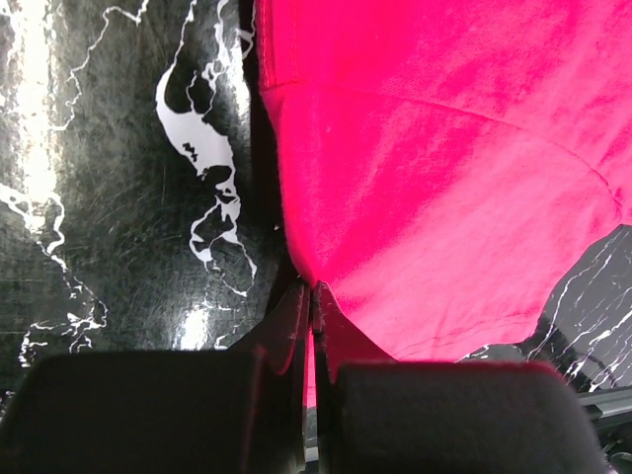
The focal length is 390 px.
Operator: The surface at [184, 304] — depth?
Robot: 15.4 centimeters
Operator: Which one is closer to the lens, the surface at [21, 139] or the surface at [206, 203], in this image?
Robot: the surface at [21, 139]
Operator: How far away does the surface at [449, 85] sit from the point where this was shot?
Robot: 14.5 centimeters
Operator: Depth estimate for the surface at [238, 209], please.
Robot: 14.0 centimeters
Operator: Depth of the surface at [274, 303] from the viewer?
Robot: 17.0 centimeters
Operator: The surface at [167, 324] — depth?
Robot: 15.6 centimeters
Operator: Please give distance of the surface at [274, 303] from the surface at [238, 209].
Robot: 5.0 centimeters
